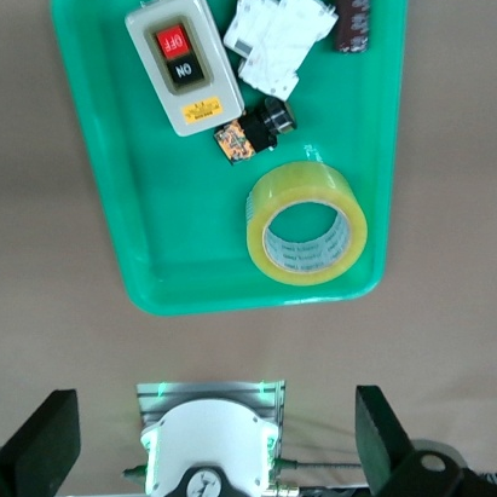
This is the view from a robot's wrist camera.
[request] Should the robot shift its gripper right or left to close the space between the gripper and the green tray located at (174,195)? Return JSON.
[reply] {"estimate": "left"}
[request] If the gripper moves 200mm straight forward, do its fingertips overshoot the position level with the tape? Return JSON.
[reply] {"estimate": false}
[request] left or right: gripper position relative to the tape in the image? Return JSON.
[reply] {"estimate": "left"}
